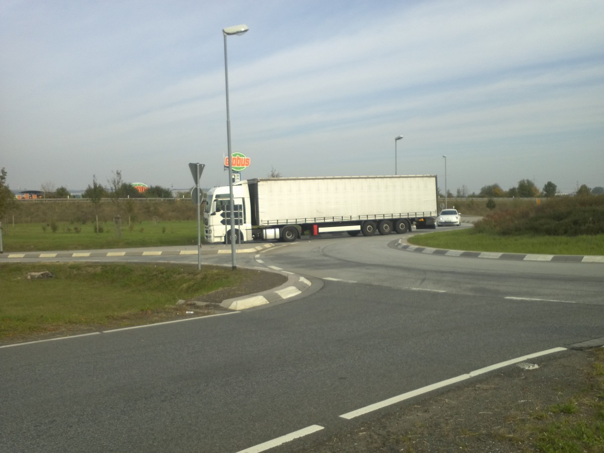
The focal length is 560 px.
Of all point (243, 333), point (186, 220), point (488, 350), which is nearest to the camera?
point (488, 350)

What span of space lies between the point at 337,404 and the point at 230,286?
28.6ft

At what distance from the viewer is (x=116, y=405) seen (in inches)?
198

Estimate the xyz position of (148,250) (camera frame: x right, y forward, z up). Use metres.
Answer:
(-7.24, 26.27, -1.15)

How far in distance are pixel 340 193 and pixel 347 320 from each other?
82.5 feet

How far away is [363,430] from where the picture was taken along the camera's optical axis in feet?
13.9

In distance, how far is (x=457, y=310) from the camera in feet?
30.4

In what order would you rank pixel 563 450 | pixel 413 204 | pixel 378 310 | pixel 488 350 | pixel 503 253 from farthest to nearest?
pixel 413 204 → pixel 503 253 → pixel 378 310 → pixel 488 350 → pixel 563 450

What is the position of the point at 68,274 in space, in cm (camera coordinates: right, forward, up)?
(-834, 1989, -171)

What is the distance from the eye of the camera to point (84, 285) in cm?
1833

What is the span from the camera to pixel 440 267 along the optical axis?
16.1 m

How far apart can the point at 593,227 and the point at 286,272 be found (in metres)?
12.1

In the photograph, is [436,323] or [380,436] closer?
[380,436]

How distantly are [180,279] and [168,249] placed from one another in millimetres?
10187

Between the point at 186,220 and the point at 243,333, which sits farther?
the point at 186,220

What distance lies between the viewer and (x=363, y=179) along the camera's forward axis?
34.4m

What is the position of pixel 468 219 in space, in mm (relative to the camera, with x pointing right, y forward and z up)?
(18617, 62406, 817)

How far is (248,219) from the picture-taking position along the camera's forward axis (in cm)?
3180

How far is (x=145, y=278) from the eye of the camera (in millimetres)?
18125

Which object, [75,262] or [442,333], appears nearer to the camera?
[442,333]

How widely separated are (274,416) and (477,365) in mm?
2468

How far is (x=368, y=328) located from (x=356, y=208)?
86.2 feet

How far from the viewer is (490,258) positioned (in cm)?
1856
